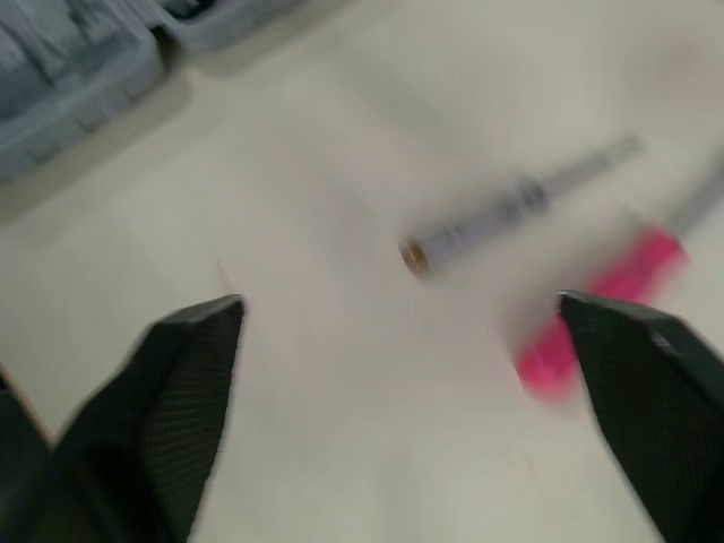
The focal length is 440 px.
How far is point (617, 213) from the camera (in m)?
0.202
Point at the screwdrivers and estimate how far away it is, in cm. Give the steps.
Pixel: (508, 210)
Edge pixels: (513, 186), (529, 217)
Size in the image = √((529 - 513)² + (217 - 186)²) = 35 px
True size ≈ 1.7 cm
Depth = focal length × true size / size in the image = 440 × 1.7 / 35 = 21.4 cm
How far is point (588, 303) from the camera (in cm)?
8.9
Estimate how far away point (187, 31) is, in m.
0.215
